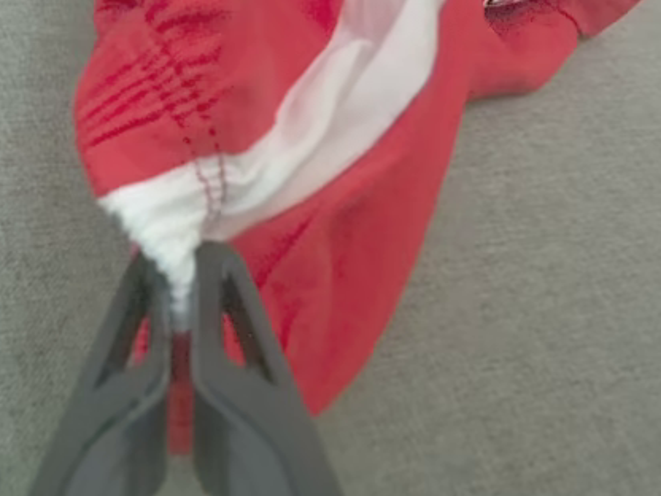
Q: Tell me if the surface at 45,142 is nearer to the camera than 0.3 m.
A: yes
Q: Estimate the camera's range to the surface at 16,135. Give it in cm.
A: 17.5 cm
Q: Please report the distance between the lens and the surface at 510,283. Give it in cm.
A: 20.7 cm
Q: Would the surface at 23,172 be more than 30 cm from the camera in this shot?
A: no
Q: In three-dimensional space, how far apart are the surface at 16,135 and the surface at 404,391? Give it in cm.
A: 10.8 cm
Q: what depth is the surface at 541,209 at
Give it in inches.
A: 9.0 in
